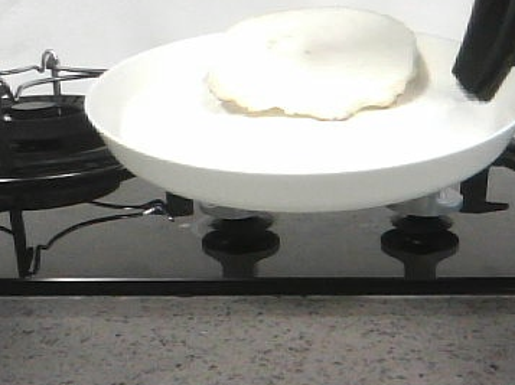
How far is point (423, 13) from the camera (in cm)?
75.0
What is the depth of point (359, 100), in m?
0.314
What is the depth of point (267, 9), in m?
0.750
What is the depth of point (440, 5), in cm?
74.7
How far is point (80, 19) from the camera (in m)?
0.764
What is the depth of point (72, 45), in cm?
77.3
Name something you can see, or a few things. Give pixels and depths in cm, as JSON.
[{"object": "white round plate", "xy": [152, 103], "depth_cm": 33.9}, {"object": "fried egg", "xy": [297, 64], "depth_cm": 32.8}]
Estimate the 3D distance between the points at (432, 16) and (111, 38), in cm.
34.5
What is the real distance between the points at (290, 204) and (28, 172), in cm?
28.2
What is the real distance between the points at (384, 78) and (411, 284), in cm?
9.5
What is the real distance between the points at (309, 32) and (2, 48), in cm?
56.3
